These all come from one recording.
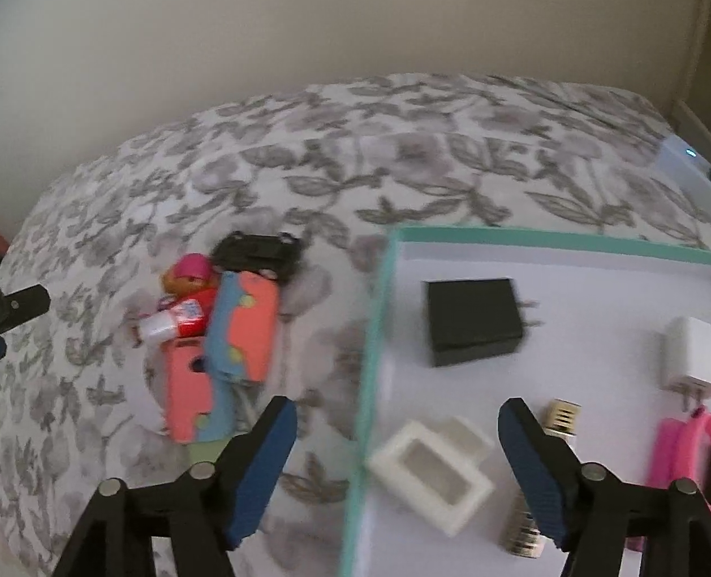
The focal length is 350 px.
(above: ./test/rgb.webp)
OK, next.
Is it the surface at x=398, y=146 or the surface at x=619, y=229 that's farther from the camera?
The surface at x=398, y=146
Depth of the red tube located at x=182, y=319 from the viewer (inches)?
About 8 inches
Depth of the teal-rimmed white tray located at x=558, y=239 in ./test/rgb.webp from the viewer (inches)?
About 8 inches
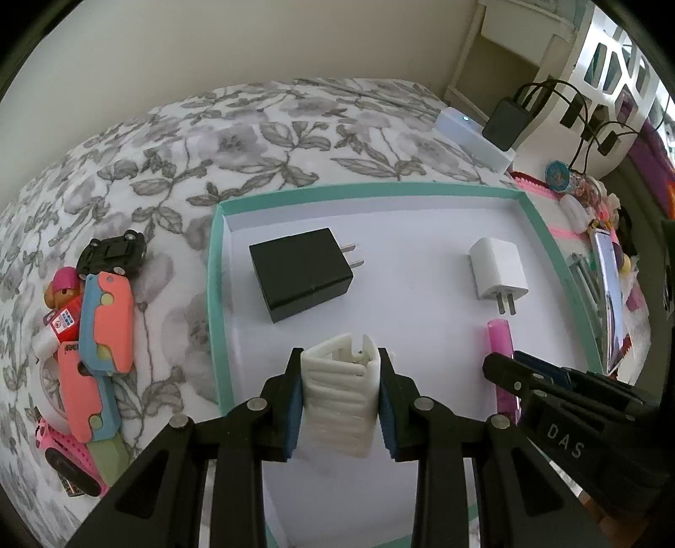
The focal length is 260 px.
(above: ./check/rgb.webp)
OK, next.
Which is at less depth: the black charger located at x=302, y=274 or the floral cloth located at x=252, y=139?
The black charger
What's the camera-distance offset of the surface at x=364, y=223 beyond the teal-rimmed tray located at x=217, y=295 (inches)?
About 2 inches
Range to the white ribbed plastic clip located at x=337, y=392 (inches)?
About 4 inches
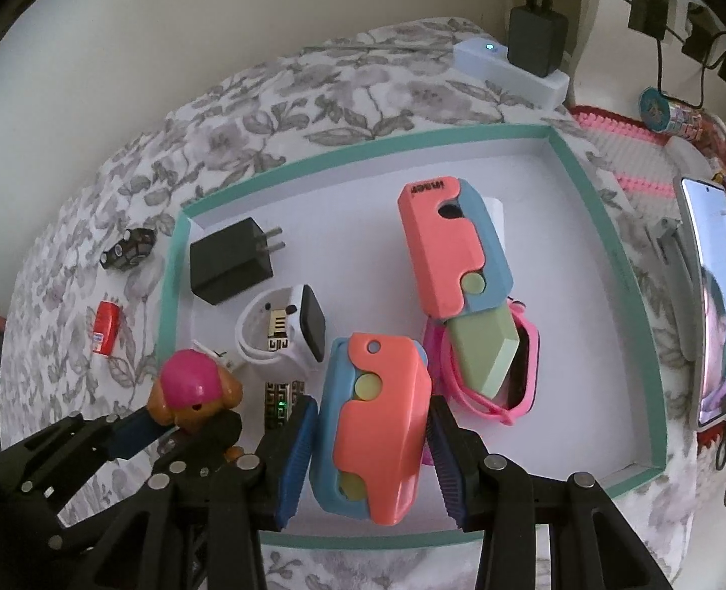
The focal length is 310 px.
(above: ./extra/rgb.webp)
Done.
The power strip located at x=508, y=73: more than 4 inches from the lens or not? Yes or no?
Yes
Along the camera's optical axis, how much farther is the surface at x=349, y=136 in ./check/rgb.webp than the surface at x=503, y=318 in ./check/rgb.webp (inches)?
About 3 inches
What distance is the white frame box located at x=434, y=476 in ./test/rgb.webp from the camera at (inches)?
About 6 inches
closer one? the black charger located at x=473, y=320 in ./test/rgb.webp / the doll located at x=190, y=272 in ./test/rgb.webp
The black charger
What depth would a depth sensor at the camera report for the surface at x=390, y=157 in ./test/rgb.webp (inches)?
About 12 inches
